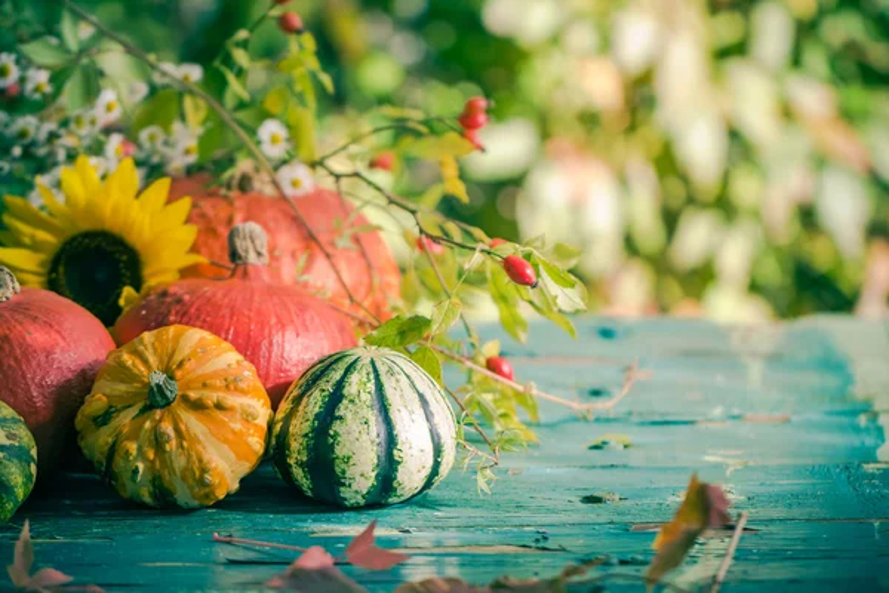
| the red-orange pumpkin at <246, 315> depth (m) | 0.93 |
| camera-nearest of the orange pumpkin at <297, 243> and the green pumpkin at <365, 430> | green pumpkin |
| physical length of the orange pumpkin at <297, 243> (m) | 0.17 |
| the fallen leaf fragment at <688, 527> depth from viewpoint (m) | 0.73 |
| the fallen leaf fragment at <688, 527> maximum length (m) | 0.05 |
